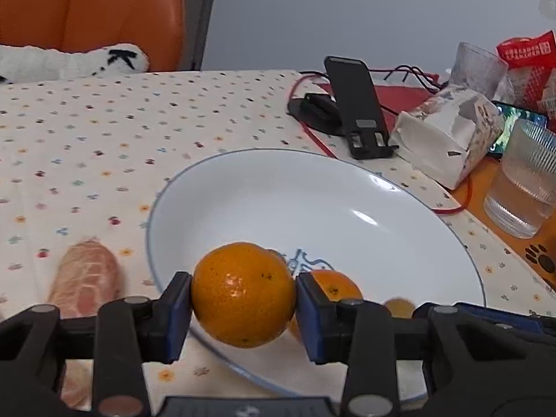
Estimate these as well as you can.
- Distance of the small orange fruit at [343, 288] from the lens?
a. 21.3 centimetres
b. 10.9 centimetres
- a.
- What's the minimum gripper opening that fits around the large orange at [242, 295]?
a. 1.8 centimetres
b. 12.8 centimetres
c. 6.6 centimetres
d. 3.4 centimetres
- d.
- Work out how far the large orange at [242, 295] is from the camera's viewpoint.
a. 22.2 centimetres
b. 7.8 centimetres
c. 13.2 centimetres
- c.
